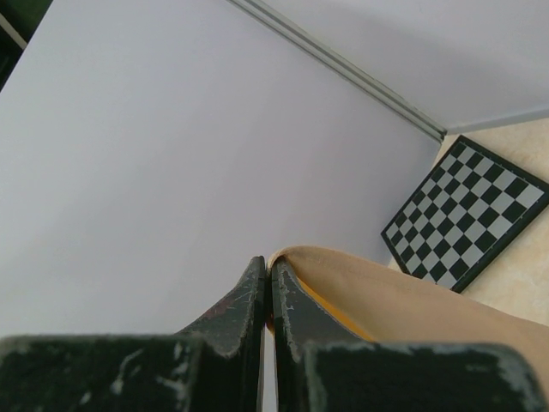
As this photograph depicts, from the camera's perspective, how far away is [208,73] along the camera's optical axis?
2.729ft

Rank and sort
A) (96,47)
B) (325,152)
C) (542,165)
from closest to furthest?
(542,165), (96,47), (325,152)

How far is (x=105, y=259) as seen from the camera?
30.97 inches

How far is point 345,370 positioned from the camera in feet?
0.10

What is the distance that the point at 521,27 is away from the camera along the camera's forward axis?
582 mm

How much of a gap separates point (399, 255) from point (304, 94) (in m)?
0.45

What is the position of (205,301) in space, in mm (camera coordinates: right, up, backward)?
(-159, -220, -855)

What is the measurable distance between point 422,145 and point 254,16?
550 millimetres

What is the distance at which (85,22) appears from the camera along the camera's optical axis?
75.3cm

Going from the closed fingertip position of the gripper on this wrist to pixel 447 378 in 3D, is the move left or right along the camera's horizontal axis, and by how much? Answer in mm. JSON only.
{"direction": "right", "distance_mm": 16}

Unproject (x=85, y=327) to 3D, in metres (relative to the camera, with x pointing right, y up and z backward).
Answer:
(-0.399, -0.256, -0.782)

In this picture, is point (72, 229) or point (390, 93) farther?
point (390, 93)

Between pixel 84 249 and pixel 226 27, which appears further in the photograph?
pixel 226 27

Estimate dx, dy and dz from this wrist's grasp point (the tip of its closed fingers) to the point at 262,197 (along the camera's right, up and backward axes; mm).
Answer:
(-26, 41, -735)

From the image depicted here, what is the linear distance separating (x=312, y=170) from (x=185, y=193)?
12.24 inches

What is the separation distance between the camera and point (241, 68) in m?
0.85

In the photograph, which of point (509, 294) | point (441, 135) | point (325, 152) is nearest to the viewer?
point (509, 294)

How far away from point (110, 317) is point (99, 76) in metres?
0.51

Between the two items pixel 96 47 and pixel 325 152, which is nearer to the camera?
pixel 96 47

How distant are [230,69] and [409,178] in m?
0.55

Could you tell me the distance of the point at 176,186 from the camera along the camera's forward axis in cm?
82.3

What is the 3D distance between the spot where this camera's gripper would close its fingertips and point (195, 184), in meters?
0.71

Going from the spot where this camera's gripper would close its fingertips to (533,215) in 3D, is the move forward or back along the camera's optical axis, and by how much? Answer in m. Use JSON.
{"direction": "forward", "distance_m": 0.474}

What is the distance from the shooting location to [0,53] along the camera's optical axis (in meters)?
2.38

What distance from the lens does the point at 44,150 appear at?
74.3 centimetres

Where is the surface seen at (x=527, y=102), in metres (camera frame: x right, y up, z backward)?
(0.514, 0.209, -0.736)

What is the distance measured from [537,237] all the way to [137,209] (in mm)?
762
